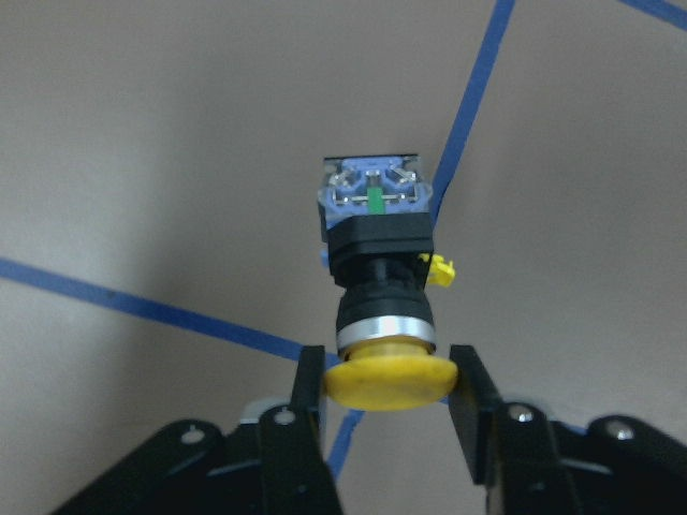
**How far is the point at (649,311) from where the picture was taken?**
288 millimetres

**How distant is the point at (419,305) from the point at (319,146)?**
133 millimetres

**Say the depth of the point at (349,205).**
167 millimetres

